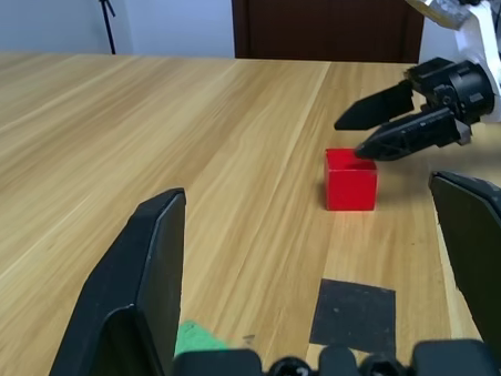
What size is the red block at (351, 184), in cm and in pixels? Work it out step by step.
Real size ~ 5.1 cm
Opposite edges: (351, 150), (351, 210)
Size in pixels = 210 - 150 = 60 px
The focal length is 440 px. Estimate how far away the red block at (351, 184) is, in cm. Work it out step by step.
Distance = focal length * real size / size in pixels = 440 * 5.1 / 60 = 37.4 cm
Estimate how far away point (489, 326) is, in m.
0.090
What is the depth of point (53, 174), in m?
0.426
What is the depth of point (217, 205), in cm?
37.8
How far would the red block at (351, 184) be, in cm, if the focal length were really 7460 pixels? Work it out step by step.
Distance = focal length * real size / size in pixels = 7460 * 5.1 / 60 = 634.1 cm
